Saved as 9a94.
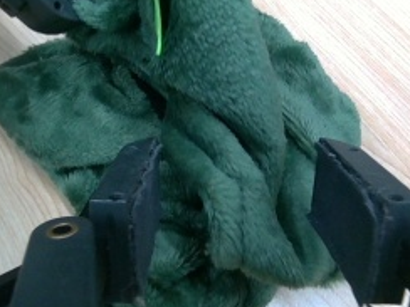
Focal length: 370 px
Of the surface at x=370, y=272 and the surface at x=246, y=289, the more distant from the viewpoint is the surface at x=246, y=289.
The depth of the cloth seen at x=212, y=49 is 0.116 metres.
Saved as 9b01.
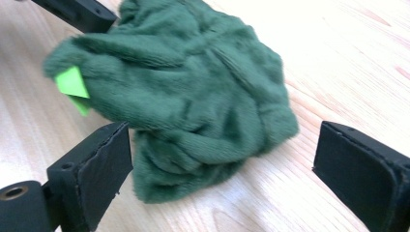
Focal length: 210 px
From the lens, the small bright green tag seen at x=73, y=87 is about 0.100 metres away.
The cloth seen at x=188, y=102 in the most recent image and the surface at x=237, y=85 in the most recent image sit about 0.033 metres from each other.
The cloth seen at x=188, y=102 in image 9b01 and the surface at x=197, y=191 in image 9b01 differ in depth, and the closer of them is the cloth seen at x=188, y=102 in image 9b01.
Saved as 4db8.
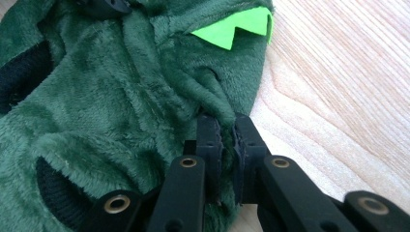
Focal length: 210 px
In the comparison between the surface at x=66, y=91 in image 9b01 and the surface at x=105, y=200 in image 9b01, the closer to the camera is the surface at x=105, y=200 in image 9b01.
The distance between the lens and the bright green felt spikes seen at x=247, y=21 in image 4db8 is 0.091 metres.
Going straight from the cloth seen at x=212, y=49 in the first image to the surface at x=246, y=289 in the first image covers 0.085 metres.
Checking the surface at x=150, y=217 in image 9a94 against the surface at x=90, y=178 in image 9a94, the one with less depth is the surface at x=150, y=217 in image 9a94.
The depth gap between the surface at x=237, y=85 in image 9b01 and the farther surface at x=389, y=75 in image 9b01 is 0.069 metres.
